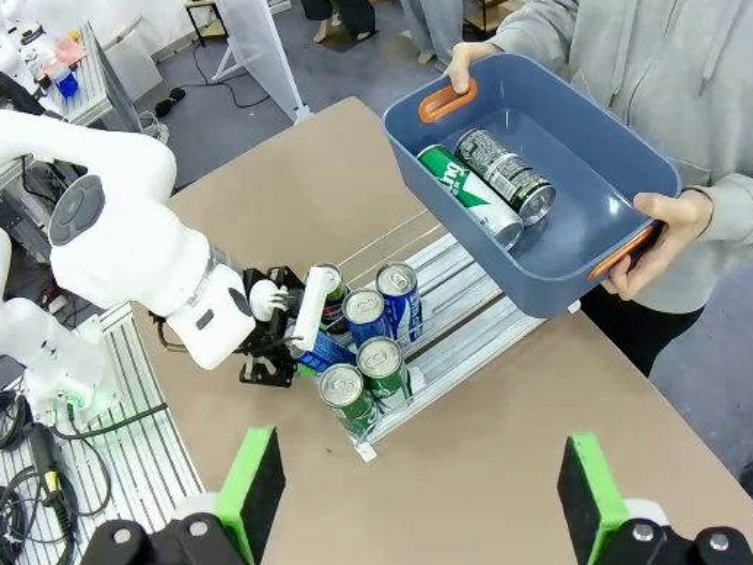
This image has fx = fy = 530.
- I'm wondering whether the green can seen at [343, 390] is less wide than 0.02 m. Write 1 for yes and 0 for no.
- 0
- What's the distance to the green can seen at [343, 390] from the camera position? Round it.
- Approximately 0.58 m
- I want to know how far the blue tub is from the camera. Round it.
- Approximately 0.53 m
